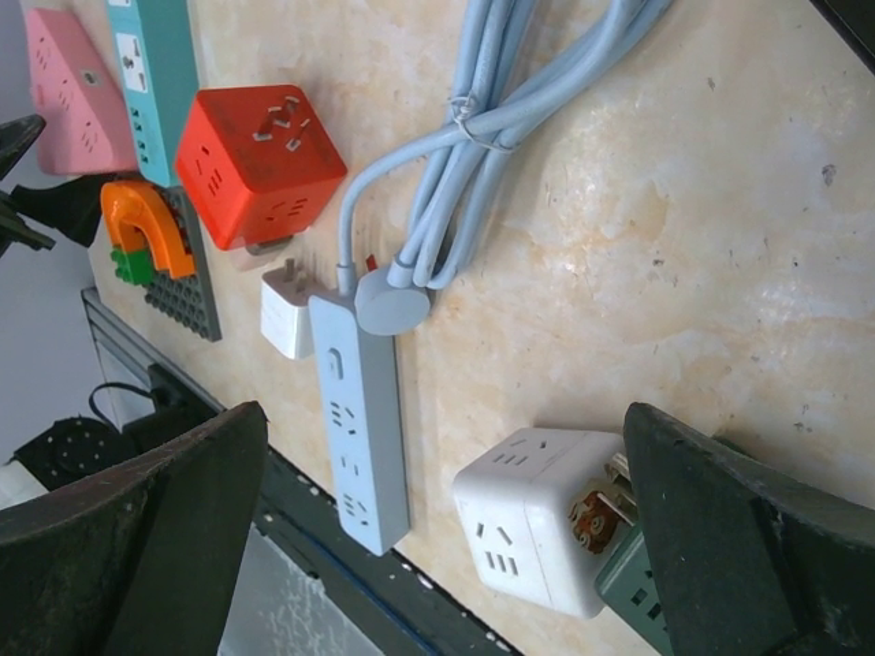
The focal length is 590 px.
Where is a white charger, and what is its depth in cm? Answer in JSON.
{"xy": [524, 513], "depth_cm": 22.0}
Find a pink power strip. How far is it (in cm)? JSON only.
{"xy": [85, 140], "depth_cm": 47.7}
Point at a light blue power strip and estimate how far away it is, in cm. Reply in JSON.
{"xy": [157, 75], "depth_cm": 37.1}
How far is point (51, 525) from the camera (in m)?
0.074
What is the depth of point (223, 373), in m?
0.528
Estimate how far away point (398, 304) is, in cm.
28.6
